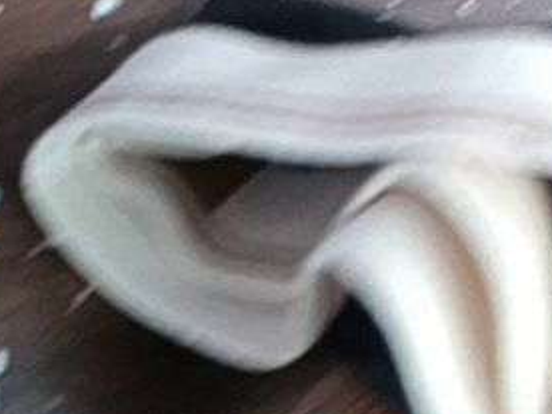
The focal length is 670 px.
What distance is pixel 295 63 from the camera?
0.305 ft

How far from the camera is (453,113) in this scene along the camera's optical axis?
71mm

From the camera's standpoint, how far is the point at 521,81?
0.073 meters

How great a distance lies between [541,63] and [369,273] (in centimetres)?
3.4

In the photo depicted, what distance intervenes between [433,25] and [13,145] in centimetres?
13.5

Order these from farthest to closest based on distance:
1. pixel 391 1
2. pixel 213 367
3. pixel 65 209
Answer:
pixel 391 1
pixel 213 367
pixel 65 209

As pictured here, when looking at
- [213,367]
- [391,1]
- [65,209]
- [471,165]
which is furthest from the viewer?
[391,1]

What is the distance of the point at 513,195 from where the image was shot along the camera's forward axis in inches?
2.67

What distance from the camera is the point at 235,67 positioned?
3.66 inches

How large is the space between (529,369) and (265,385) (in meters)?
0.079

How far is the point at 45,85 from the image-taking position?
121 millimetres

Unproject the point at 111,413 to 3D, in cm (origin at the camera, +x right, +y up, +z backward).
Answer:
(-3.0, -3.7, -11.5)

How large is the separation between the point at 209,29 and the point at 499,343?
0.343ft

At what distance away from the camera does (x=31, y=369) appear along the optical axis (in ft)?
0.355

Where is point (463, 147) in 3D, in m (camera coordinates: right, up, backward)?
(0.020, 0.006, -0.068)

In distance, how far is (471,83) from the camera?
0.074m

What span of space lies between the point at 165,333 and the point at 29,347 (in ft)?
0.088

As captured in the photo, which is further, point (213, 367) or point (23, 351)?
point (213, 367)

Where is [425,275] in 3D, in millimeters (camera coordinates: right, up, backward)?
(15, -7, -66)

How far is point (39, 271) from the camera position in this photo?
0.113 m

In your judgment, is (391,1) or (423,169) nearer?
(423,169)
